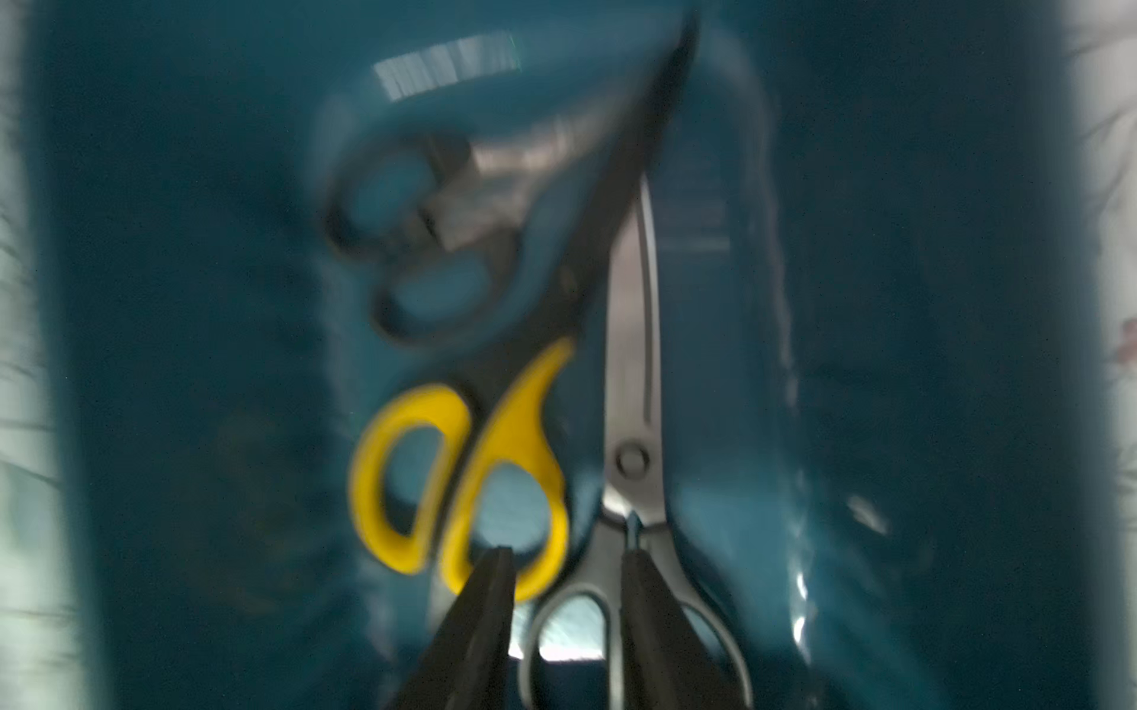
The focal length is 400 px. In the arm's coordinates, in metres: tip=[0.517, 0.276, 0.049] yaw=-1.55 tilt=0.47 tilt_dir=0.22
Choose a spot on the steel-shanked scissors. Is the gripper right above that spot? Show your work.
Steel-shanked scissors: at (633, 496)
Where the gripper would land: (575, 517)
Offset right in the picture: about 0.018 m
Offset up in the picture: about 0.008 m
Picture right, in the arm's axes = (cos(yaw), sin(yaw)) = (cos(-1.55), sin(-1.55)) = (0.021, -1.000)
Picture up, in the arm's axes = (-sin(yaw), cos(yaw)) = (1.000, 0.021)
Move = offset right * picture right + offset up * picture up = 0.018 * (0.021, -1.000) + 0.008 * (1.000, 0.021) = (0.008, -0.018) m
Target = tip + move = (0.517, 0.276) + (0.008, -0.018) = (0.525, 0.258) m
Length of the move = sqrt(0.008^2 + (-0.018)^2) = 0.01970 m
Lined up (within 0.02 m)? 0.01970 < 0.02, so yes
